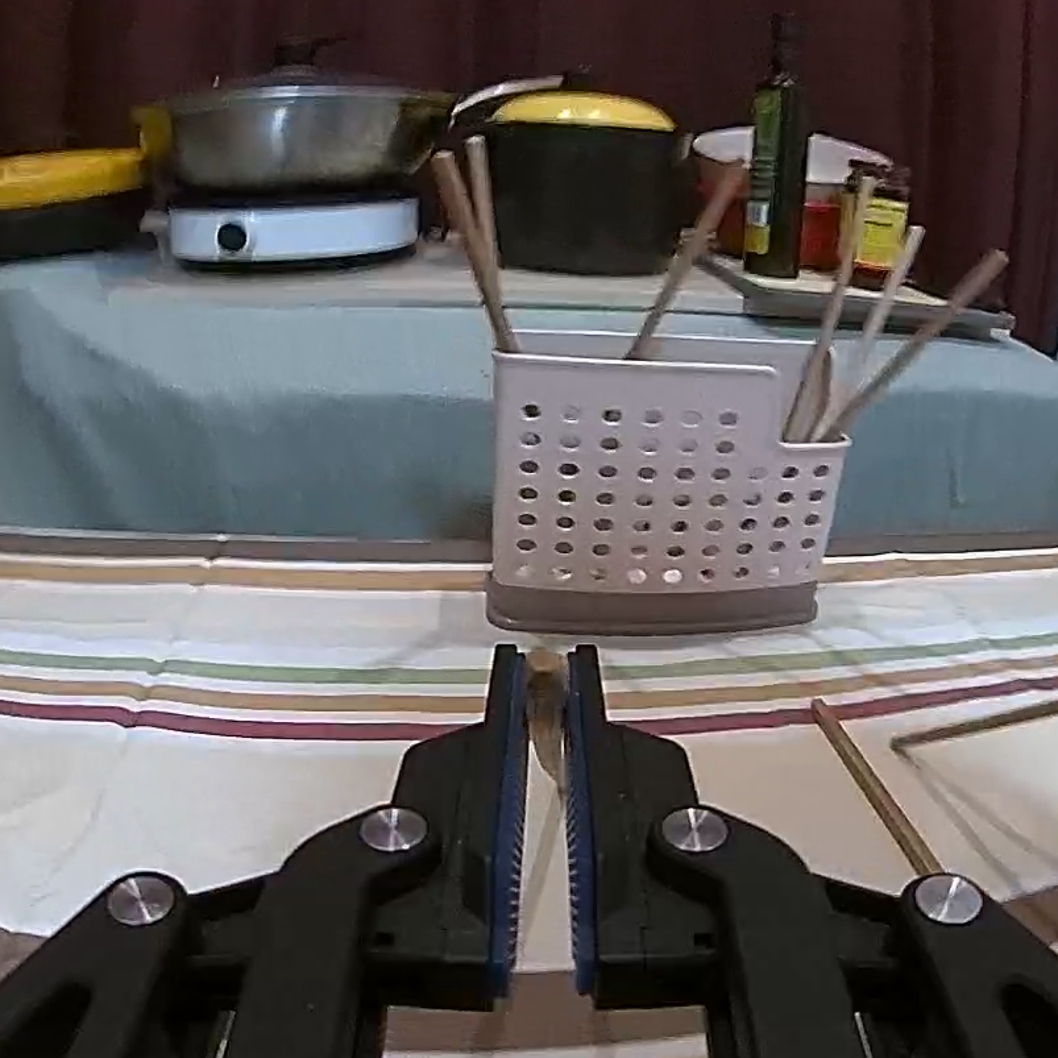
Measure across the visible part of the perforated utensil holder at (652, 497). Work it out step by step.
Real span ≈ 18.0 cm
Opposite edges: (495, 479), (836, 491)
Span in the image = √((836 − 495)² + (491 − 479)²) = 341 px
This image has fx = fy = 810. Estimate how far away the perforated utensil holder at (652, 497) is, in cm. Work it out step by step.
Depth = focal length × real span ÷ span in the image = 810 × 18.0 ÷ 341 = 42.8 cm
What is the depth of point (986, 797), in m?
0.297
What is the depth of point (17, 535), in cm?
48.1
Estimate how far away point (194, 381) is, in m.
0.586
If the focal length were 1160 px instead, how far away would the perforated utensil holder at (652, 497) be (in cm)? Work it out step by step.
Depth = focal length × real span ÷ span in the image = 1160 × 18.0 ÷ 341 = 61.2 cm
